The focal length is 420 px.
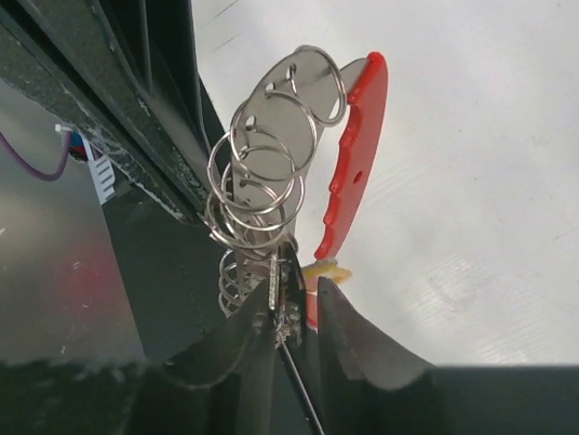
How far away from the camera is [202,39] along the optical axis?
1.582 ft

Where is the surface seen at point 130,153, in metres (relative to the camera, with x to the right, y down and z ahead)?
(-0.041, -0.017, 0.112)

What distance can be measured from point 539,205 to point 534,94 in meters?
0.092

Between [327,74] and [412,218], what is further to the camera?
[412,218]

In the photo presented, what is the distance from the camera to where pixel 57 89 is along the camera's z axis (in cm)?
10.4

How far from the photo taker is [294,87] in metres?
0.118

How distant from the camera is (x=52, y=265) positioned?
1.564 ft

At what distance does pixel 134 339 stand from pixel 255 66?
0.989 feet

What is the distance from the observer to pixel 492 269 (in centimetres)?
31.3

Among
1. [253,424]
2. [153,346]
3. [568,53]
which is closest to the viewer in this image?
[253,424]

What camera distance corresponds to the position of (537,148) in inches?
12.76

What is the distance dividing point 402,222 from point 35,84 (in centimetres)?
29.2

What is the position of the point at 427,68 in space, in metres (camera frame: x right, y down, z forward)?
(0.122, -0.131, 0.375)

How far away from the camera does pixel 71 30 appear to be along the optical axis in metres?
0.098

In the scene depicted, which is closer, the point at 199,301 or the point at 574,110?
the point at 574,110

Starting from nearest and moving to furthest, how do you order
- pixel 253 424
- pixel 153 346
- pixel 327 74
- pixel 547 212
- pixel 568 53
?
pixel 253 424 → pixel 327 74 → pixel 547 212 → pixel 568 53 → pixel 153 346

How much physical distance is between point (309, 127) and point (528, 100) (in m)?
0.292

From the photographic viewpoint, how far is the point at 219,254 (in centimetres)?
40.0

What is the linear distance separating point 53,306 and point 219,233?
423 millimetres

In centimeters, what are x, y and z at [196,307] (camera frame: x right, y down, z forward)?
(-8.8, 8.5, 39.4)

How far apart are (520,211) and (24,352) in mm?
513

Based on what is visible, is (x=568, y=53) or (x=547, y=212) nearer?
(x=547, y=212)

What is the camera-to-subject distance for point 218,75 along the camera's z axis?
46.1cm
